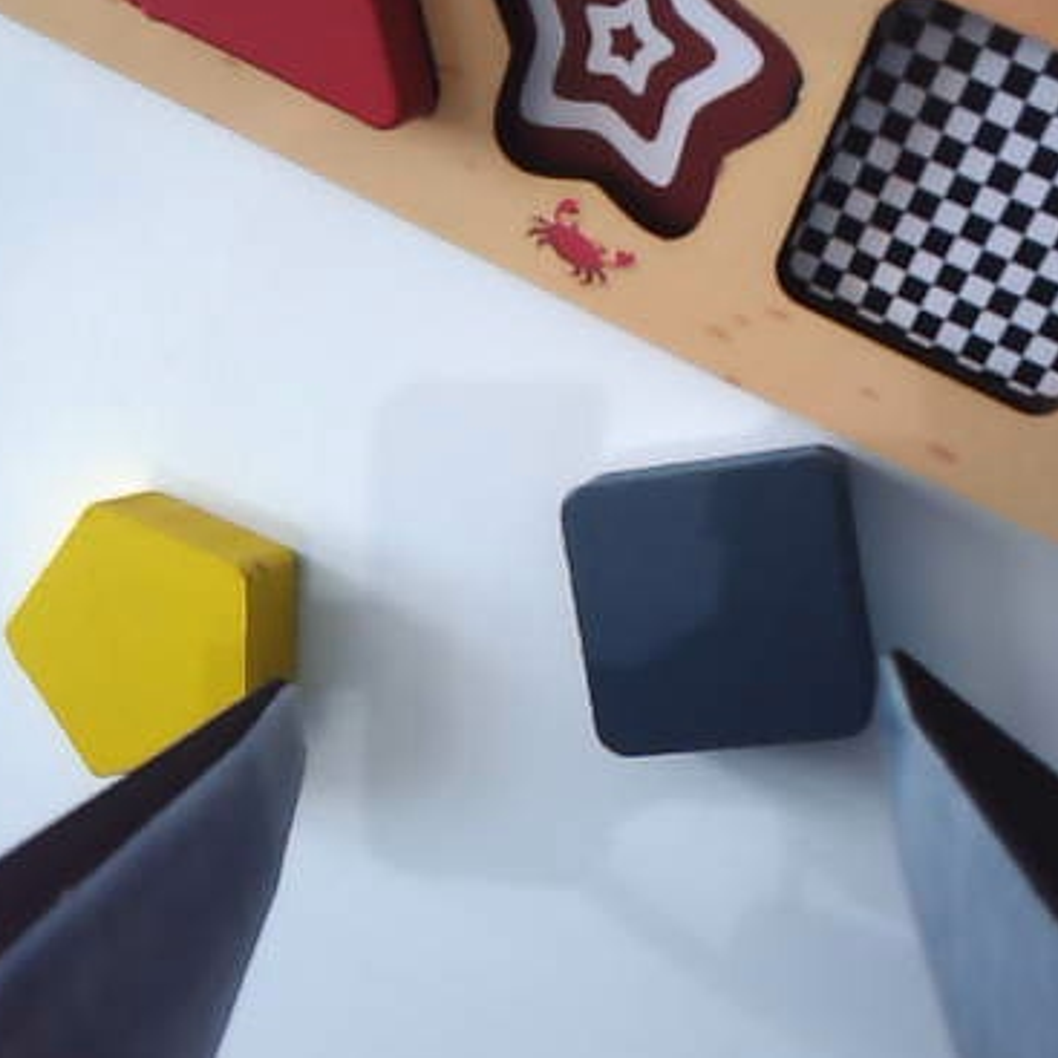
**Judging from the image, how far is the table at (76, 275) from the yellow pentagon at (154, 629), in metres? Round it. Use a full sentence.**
The segment joining the table at (76, 275) and the yellow pentagon at (154, 629) has a length of 0.05 metres.

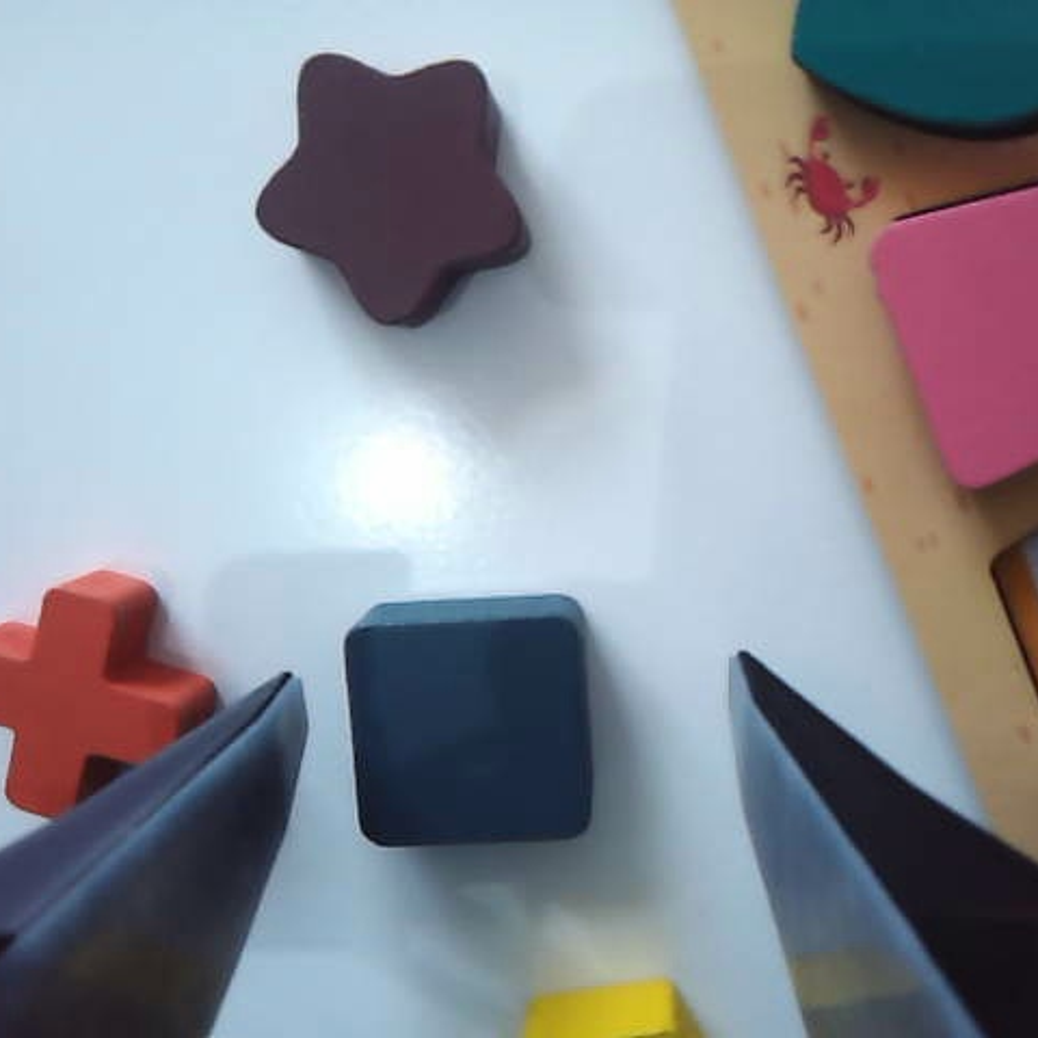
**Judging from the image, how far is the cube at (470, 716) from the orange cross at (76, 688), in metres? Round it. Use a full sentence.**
The segment joining the cube at (470, 716) and the orange cross at (76, 688) has a length of 0.05 metres.

